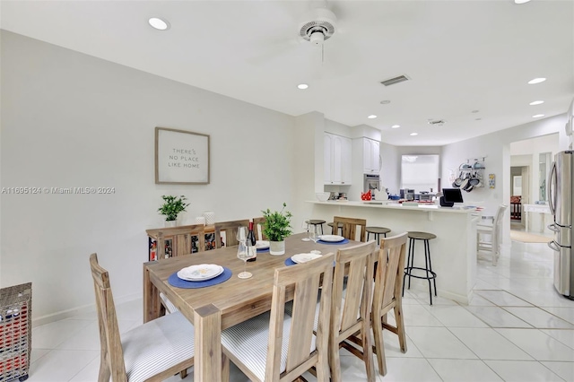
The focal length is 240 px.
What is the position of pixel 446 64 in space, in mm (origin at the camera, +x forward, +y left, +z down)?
(2592, -1738, -1385)

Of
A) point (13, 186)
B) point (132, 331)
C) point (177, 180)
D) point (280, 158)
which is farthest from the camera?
point (280, 158)

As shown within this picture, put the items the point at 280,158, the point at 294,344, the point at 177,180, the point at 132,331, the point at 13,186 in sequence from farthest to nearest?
the point at 280,158
the point at 177,180
the point at 13,186
the point at 132,331
the point at 294,344

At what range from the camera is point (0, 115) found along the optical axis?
209cm

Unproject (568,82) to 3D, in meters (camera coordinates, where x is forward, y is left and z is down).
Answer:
(3.01, -3.56, -1.38)

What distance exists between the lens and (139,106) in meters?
2.79

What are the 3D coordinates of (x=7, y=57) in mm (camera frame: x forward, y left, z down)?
(2117, 2491, -1188)

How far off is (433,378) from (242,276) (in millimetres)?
1506

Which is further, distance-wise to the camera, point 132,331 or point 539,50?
point 539,50

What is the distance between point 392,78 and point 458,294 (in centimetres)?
270

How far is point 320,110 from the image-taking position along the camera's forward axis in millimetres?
4223

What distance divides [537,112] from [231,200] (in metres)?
5.62

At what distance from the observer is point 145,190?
9.32 feet

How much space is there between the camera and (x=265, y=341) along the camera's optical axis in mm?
1280

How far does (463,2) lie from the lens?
174cm

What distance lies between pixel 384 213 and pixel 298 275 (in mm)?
2730

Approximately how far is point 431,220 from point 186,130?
3.37 metres

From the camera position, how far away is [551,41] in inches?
86.4

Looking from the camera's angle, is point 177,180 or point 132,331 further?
point 177,180

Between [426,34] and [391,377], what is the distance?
2.76 meters

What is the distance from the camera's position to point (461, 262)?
2.76 m

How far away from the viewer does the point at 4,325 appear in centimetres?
157

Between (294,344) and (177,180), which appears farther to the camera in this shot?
(177,180)
